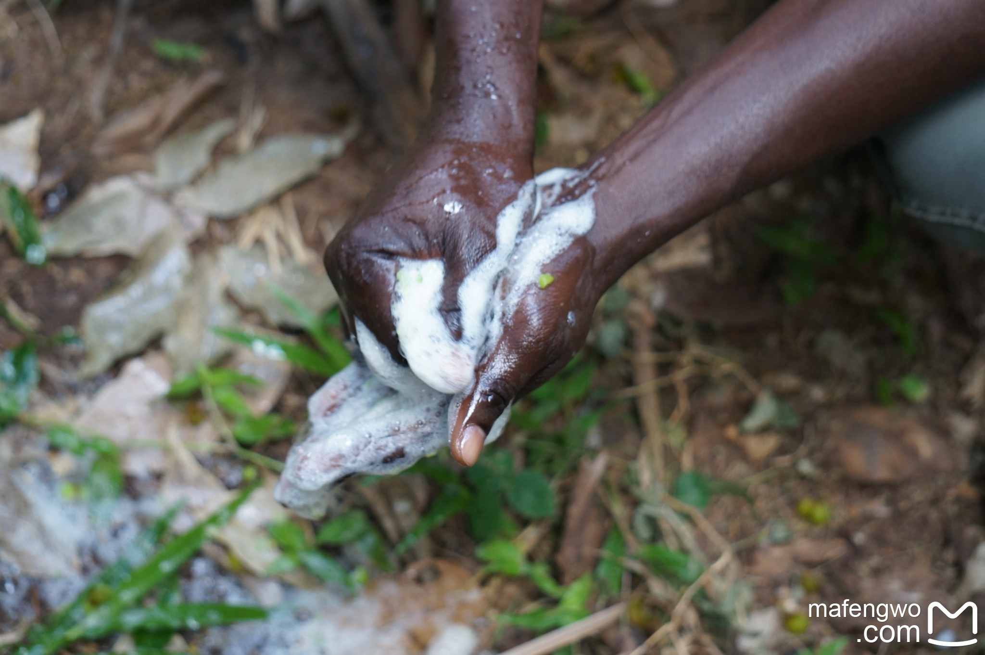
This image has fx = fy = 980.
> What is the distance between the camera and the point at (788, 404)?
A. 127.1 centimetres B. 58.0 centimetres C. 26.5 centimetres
B
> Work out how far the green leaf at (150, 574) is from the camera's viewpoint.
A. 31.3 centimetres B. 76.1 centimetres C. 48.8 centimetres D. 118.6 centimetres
C
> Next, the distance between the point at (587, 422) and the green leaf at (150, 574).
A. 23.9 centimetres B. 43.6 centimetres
A
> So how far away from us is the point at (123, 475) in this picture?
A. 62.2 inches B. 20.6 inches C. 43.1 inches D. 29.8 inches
B
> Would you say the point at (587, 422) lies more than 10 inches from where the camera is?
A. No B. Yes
B
